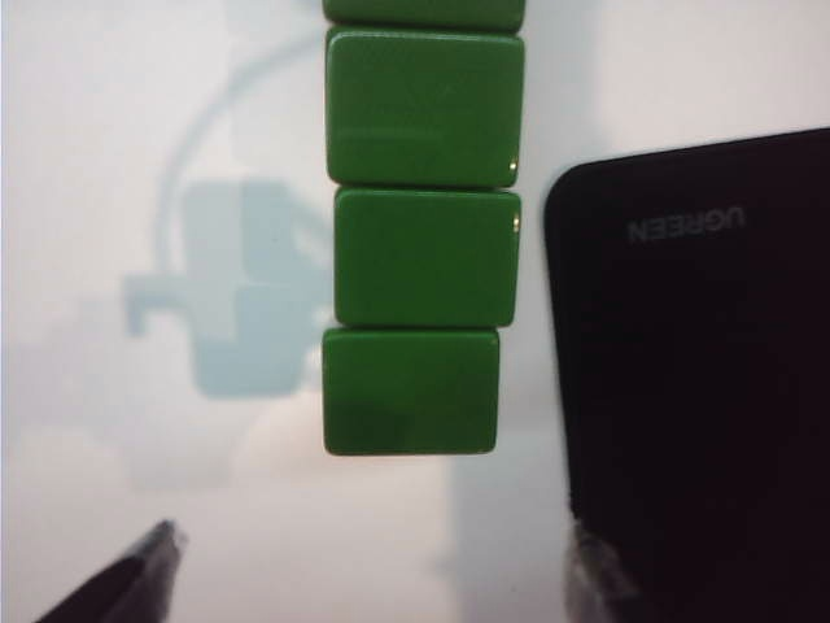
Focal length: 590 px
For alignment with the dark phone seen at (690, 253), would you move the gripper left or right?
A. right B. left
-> A.
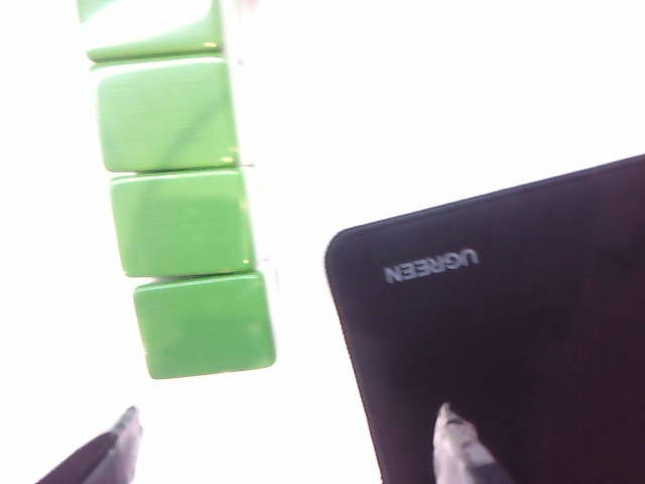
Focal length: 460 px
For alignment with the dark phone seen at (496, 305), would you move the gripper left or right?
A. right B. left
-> A.
